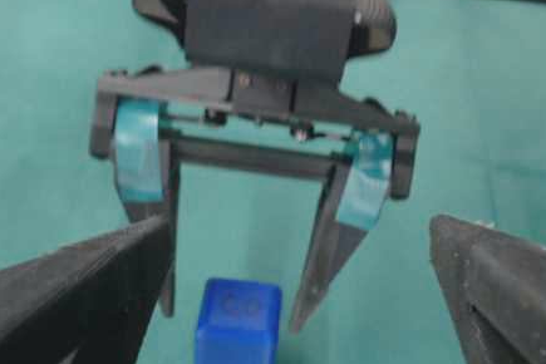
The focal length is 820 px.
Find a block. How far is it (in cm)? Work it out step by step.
Location: (239, 331)
Edges: (198, 328), (278, 335)
Span in the image = √((278 − 198)² + (335 − 328)²) = 80 px
True span ≈ 3.9 cm
Distance = focal length × true span / span in the image = 820 × 3.9 / 80 = 40.0 cm
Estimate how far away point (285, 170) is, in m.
0.343
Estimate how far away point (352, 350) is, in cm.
44.9
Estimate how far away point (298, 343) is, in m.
0.446
